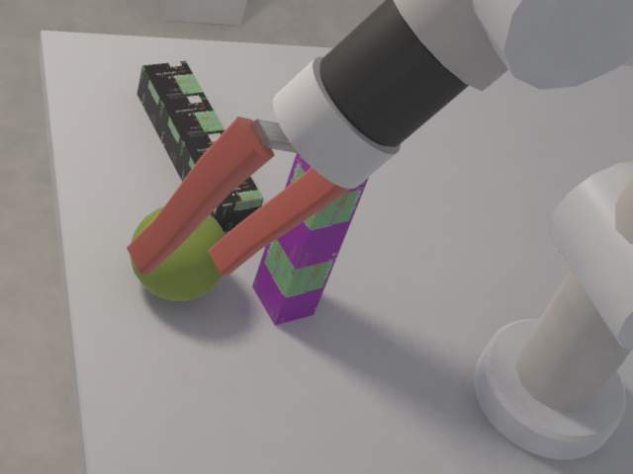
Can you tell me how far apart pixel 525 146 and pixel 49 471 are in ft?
2.610

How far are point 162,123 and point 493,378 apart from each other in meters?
0.401

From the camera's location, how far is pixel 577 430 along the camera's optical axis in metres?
1.013

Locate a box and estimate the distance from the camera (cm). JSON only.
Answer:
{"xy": [190, 131], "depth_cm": 113.4}

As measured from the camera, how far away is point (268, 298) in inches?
41.40

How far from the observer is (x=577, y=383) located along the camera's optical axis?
99.4cm

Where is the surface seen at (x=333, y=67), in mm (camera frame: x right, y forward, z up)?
(9, 621, 88)

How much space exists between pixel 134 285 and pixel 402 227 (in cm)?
28.1

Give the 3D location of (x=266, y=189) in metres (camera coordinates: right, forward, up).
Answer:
(-0.048, 1.165, 0.047)

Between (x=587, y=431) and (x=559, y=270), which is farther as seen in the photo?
(x=559, y=270)

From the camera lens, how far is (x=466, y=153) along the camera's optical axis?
1.277 meters

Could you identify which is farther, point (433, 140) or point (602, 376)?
point (433, 140)

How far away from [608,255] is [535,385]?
0.555 ft

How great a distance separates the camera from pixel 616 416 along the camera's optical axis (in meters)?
1.035

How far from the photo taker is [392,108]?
0.612 m

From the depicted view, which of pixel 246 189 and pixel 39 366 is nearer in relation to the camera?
pixel 246 189

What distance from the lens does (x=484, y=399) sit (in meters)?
1.038

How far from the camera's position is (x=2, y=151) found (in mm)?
2014
